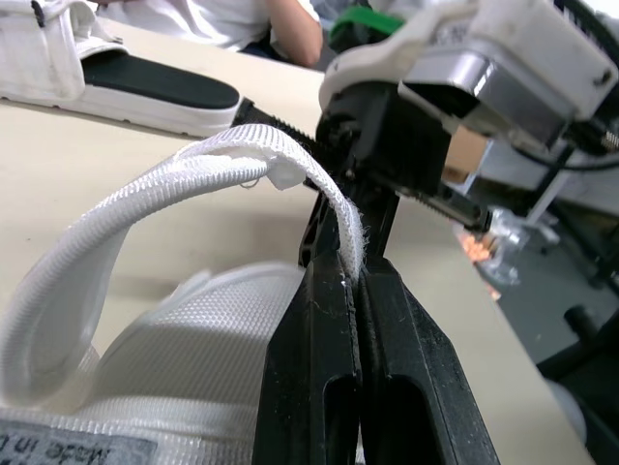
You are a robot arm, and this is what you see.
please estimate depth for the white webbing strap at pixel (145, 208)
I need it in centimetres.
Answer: 6.8 cm
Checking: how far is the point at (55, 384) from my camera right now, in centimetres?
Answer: 9.3 cm
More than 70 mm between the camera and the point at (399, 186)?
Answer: yes
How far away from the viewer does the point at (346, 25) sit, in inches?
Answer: 6.6 in
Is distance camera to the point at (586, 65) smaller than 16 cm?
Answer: yes
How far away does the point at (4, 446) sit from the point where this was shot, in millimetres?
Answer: 62 mm
